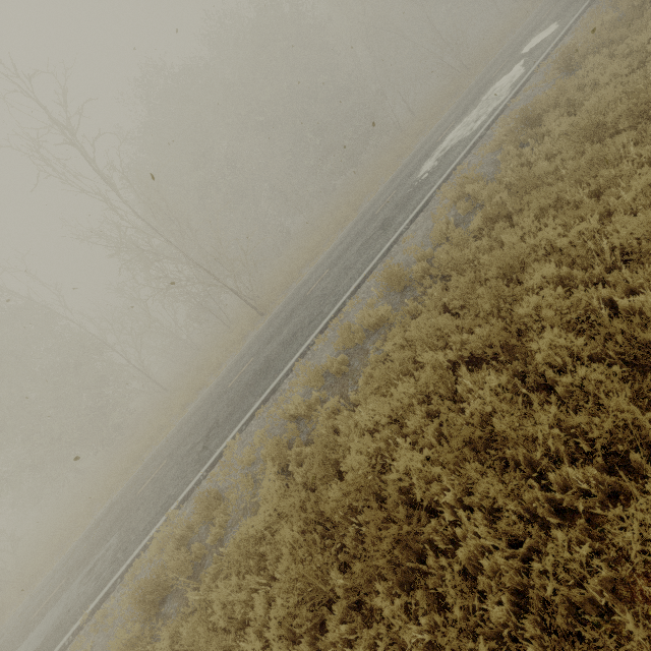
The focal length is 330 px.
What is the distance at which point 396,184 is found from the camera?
16.0 metres

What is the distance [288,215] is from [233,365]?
1035 inches

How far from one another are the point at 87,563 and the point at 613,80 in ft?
65.2

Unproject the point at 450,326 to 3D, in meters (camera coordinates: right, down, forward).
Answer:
(2.11, 0.01, 5.50)

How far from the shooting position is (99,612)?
796 centimetres

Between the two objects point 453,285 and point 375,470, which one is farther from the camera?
point 453,285

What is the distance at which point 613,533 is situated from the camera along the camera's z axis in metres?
2.71

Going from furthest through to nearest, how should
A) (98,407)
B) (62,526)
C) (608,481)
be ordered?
(98,407), (62,526), (608,481)

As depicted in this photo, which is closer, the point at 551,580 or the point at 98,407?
the point at 551,580

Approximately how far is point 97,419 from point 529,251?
101 ft

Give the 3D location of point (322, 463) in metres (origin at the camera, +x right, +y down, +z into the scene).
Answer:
(-0.04, 2.31, 5.46)

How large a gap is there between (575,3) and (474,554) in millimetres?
22678

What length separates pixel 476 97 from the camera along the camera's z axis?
53.0 ft

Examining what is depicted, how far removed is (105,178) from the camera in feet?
50.8

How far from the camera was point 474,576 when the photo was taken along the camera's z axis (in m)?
3.28

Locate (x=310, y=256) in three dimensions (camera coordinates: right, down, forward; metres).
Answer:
(-0.89, -4.15, 19.69)

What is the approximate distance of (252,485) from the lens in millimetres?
7113

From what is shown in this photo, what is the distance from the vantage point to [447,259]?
6.93m

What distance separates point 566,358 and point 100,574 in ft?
42.7

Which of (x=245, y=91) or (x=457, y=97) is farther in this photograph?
(x=245, y=91)

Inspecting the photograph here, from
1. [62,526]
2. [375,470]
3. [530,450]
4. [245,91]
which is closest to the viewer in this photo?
[530,450]

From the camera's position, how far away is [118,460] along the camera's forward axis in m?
19.9
